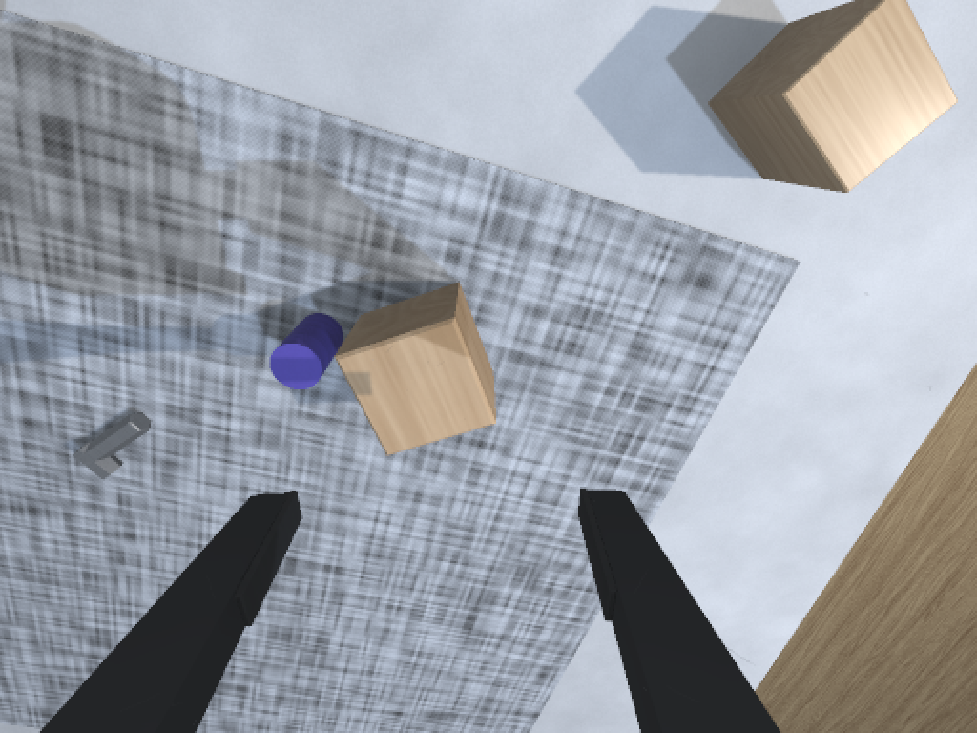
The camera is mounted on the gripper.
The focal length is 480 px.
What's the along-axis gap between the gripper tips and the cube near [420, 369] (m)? 0.057 m
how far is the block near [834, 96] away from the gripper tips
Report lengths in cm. 13.9 cm
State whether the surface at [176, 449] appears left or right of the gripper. left
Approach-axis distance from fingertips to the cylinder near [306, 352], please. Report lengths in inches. 2.7 in
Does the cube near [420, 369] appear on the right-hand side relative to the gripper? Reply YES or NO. NO
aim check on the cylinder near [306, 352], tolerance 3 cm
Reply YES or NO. NO
